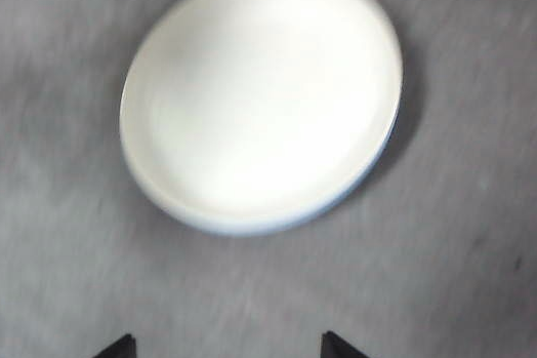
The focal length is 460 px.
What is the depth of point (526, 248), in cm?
27.4
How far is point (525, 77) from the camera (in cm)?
29.7
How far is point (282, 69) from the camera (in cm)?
35.4
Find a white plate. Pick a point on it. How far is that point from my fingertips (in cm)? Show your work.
Where the fingertips would meet: pixel (230, 348), depth ≈ 12.3 cm
White plate: pixel (260, 103), depth ≈ 35.2 cm
Forward = object depth − fingertip depth = 35.2 − 12.3 = 22.9 cm
Right of the fingertips ≈ 2.5 cm
Down from the fingertips ≈ -13.2 cm
Straight-line distance = √(forward² + right² + down²) = √(22.9² + 2.5² + (-13.2)²) = 26.5 cm
